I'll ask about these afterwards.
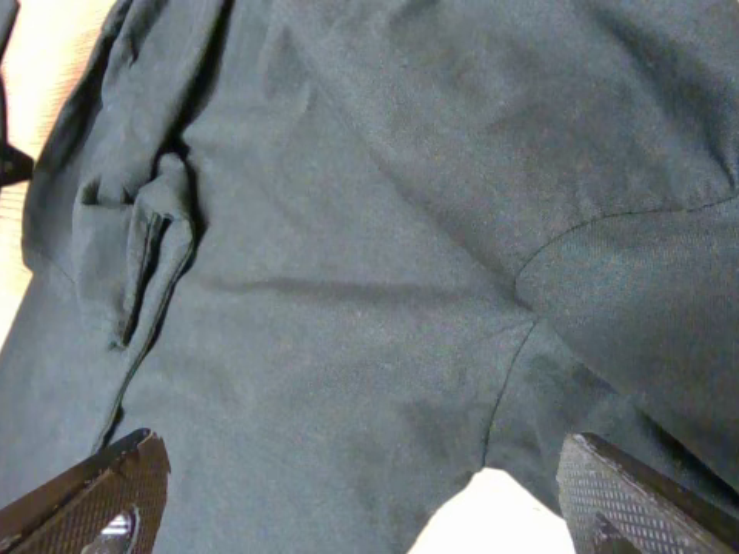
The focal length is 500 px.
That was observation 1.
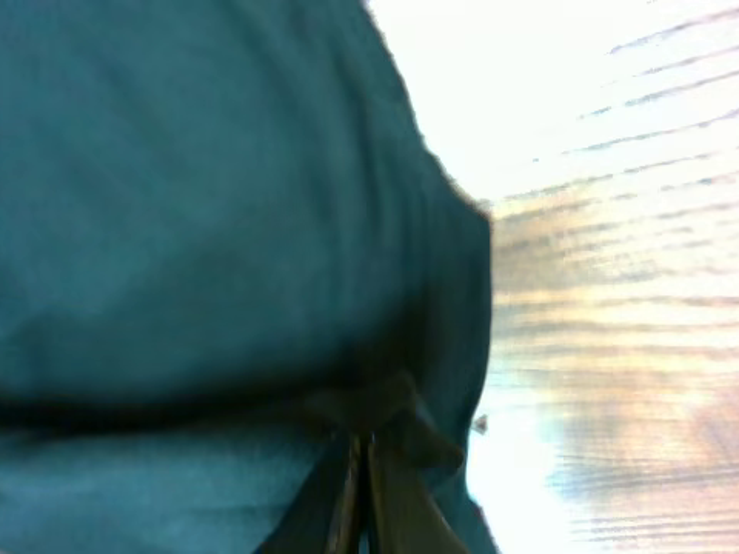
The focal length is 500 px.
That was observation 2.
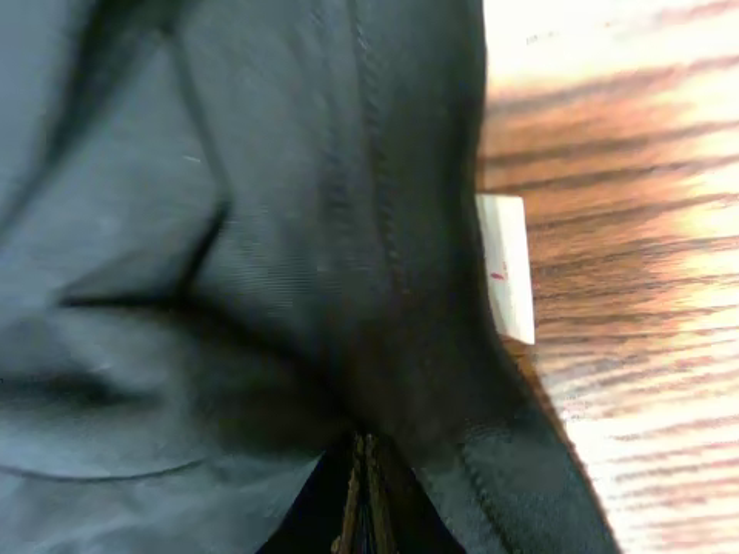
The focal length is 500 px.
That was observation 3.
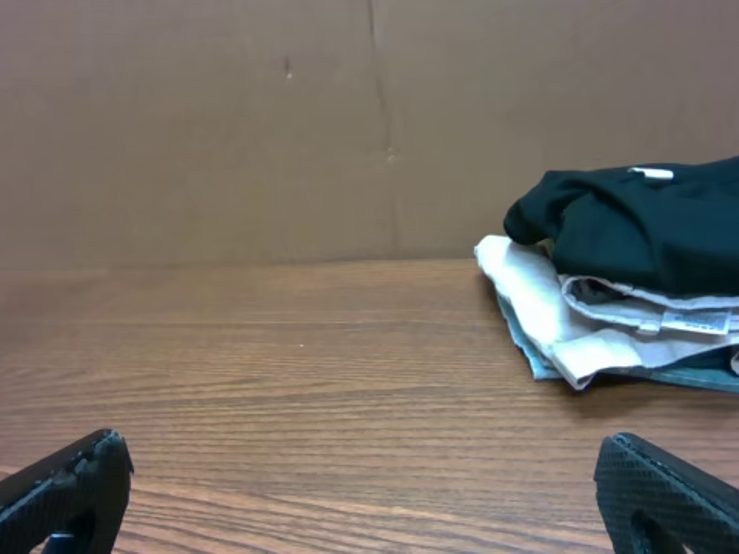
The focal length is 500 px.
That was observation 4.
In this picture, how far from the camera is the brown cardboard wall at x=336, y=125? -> The distance from the camera to the brown cardboard wall at x=336, y=125 is 22.8 inches.
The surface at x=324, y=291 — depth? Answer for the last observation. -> The surface at x=324, y=291 lies at roughly 23.1 inches from the camera.
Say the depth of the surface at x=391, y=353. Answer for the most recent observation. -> Measured from the camera, the surface at x=391, y=353 is 18.0 inches away.
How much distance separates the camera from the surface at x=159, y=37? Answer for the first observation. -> The camera is separated from the surface at x=159, y=37 by 12.4 inches.
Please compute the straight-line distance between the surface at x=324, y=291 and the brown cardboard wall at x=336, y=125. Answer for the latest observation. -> The segment joining the surface at x=324, y=291 and the brown cardboard wall at x=336, y=125 has a length of 7.6 inches.
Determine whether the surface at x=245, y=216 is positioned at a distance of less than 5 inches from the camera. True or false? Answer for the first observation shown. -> false
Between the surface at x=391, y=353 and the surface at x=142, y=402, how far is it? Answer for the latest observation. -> The real-world distance between the surface at x=142, y=402 and the surface at x=391, y=353 is approximately 8.8 inches.
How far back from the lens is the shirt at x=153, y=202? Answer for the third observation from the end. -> In camera coordinates, the shirt at x=153, y=202 has a depth of 7.9 inches.
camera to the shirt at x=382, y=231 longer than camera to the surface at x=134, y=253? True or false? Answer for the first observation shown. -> false
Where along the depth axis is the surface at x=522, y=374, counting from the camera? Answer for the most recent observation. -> From the lens, the surface at x=522, y=374 is about 16.0 inches away.
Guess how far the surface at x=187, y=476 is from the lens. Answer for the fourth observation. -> The surface at x=187, y=476 lies at roughly 13.6 inches from the camera.
